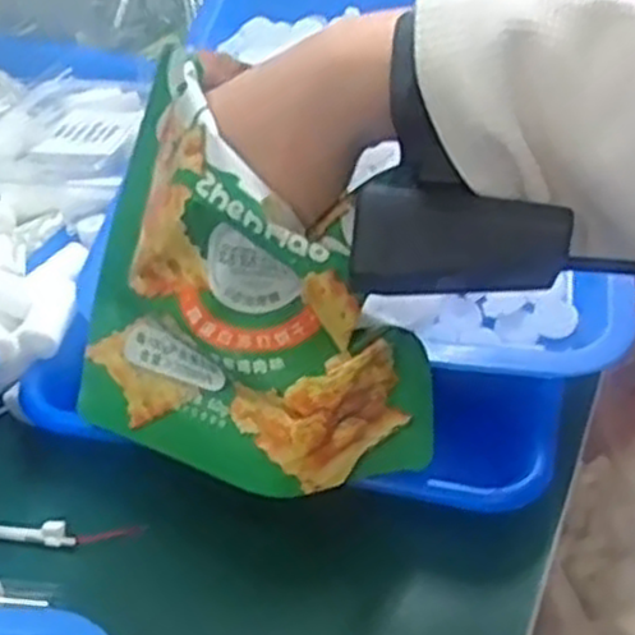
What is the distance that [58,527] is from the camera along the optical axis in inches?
15.79

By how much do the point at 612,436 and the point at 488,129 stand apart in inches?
29.57

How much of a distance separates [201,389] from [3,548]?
11.3cm

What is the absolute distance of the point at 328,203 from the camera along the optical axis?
349mm

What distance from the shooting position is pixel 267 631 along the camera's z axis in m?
0.376

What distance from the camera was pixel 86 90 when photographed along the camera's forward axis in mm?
650

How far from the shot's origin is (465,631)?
39.5cm

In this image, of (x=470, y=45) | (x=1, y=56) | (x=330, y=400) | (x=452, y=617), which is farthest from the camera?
(x=1, y=56)

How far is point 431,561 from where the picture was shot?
397 millimetres

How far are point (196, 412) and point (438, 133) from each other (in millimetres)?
155

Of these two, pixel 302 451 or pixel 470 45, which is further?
pixel 302 451

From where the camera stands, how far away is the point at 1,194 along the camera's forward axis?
0.565m

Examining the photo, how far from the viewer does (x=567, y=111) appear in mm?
286

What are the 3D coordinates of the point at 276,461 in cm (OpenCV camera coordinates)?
(-1.6, 5.7, 36.6)

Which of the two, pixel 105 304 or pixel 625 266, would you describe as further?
pixel 105 304

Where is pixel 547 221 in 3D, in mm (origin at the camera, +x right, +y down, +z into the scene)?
(74, -30, 306)

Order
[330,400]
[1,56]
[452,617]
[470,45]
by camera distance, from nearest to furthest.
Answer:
[470,45] < [330,400] < [452,617] < [1,56]

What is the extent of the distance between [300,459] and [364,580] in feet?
0.224

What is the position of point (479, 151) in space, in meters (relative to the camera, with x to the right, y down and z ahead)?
(0.049, -0.050, 0.293)

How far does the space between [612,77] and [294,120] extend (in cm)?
10.2

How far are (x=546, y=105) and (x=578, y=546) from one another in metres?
0.738

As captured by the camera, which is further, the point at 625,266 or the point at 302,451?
the point at 302,451

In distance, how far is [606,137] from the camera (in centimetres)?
28.4
